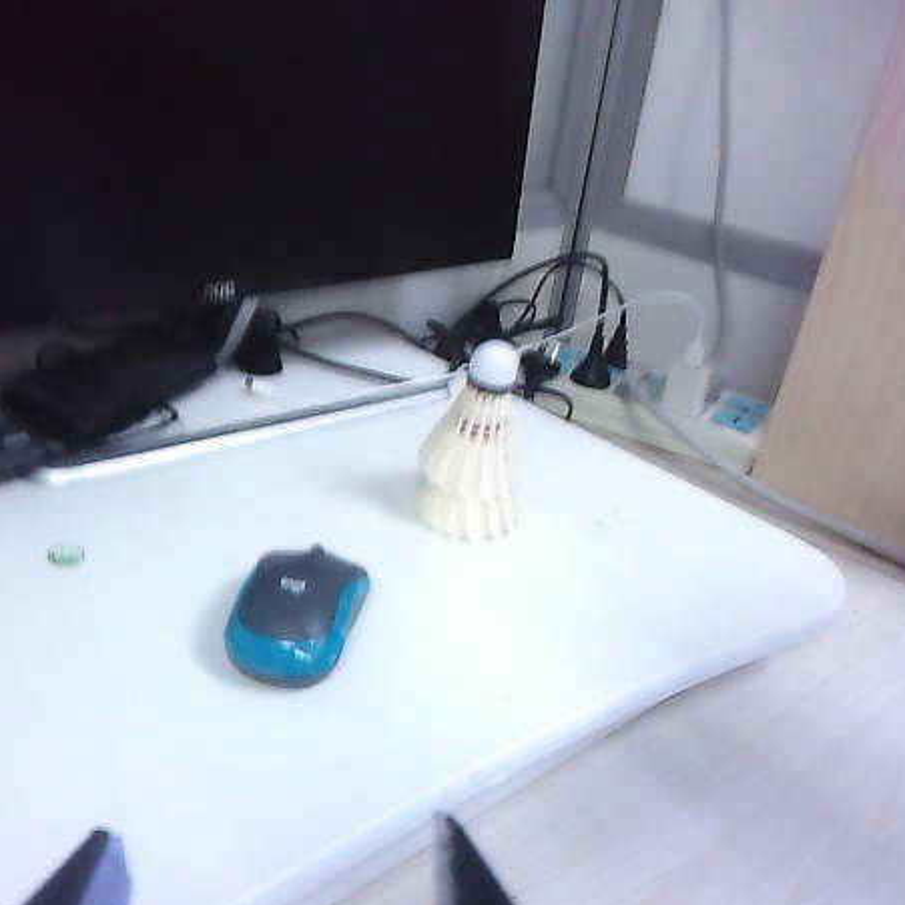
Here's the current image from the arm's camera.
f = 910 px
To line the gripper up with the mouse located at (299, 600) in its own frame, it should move 24 millimetres to the left and 163 millimetres down.
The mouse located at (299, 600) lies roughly 312 millimetres from the fingertips.
